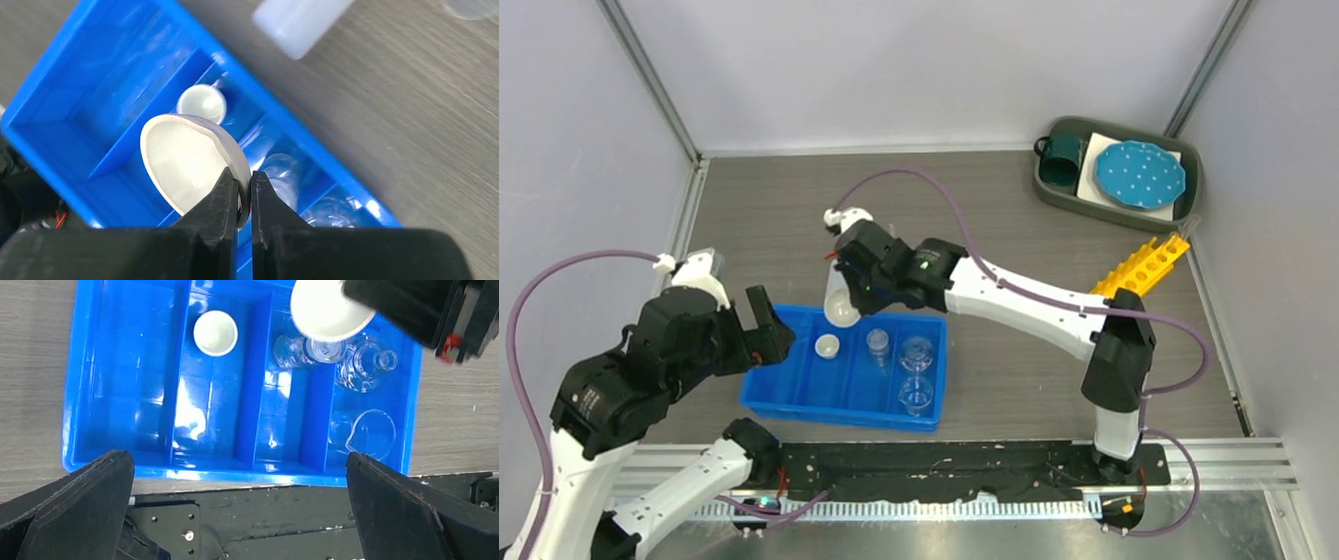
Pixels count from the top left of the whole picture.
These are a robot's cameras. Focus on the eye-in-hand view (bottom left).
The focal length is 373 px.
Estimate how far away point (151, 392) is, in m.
0.397
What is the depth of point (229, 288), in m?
0.370
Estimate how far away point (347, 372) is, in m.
0.412
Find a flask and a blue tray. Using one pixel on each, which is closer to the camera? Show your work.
Flask: at (364, 366), depth ≈ 40.4 cm
Blue tray: at (85, 357), depth ≈ 31.1 cm
Comparison: 31.1 < 40.4
Answer: blue tray
